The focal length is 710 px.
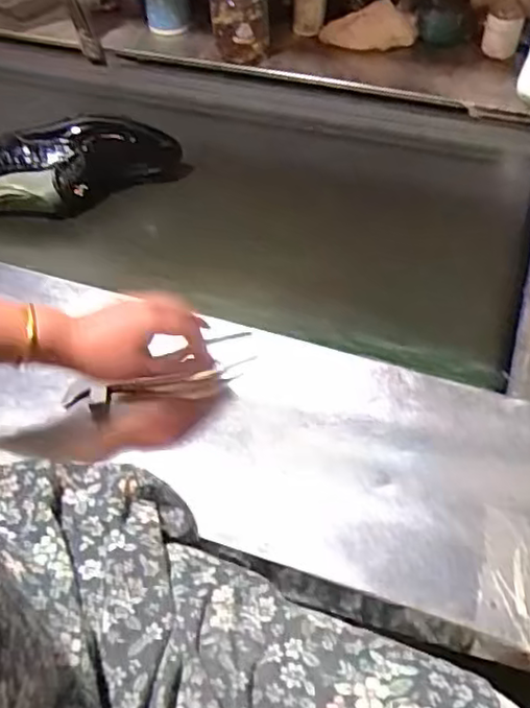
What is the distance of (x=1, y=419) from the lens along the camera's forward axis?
0.693 metres

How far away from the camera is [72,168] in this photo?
873 mm

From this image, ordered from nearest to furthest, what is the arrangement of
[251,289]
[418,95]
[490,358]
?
1. [490,358]
2. [251,289]
3. [418,95]

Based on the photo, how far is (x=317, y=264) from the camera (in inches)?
33.08

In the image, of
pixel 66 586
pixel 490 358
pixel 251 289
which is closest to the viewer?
pixel 66 586

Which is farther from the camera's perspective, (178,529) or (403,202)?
(403,202)

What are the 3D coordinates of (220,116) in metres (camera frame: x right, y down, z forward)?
(-0.065, -0.350, 1.035)

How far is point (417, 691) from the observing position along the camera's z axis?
495mm

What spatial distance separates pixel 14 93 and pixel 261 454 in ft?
2.467

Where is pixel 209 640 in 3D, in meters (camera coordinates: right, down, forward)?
(-0.040, 0.205, 0.517)

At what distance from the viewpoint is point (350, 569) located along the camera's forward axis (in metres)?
0.592

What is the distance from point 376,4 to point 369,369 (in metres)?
0.653

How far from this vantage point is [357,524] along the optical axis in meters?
0.616

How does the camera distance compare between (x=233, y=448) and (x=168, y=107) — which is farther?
(x=168, y=107)

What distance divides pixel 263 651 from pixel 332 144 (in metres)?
0.675

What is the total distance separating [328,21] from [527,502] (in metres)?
0.773

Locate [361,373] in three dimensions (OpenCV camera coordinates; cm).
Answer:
(9.4, 1.9, 69.5)

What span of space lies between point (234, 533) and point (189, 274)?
362mm

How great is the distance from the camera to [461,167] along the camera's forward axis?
0.927 meters

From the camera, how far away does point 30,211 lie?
0.893m

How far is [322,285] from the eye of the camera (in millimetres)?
836

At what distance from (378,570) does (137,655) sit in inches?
8.04

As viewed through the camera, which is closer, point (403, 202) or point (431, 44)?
point (403, 202)
